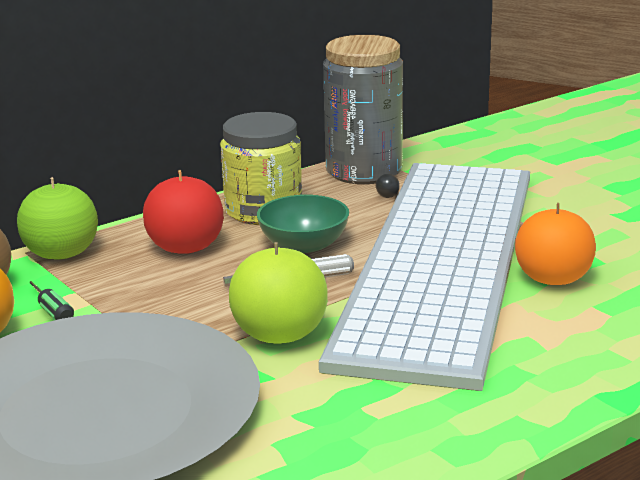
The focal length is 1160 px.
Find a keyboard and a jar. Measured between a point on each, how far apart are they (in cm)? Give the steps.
Keyboard: at (433, 281), depth ≈ 103.1 cm
Jar: at (363, 108), depth ≈ 123.7 cm
Difference across the image ≈ 18.5 cm
Depth difference = 123.7 - 103.1 = 20.6 cm
Distance = sqrt(difference across the image^2 + depth difference^2) = sqrt(18.5^2 + 20.6^2) = 27.7 cm
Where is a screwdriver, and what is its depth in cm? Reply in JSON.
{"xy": [53, 303], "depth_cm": 101.0}
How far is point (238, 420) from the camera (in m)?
0.840
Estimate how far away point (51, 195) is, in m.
1.096
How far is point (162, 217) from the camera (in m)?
1.092
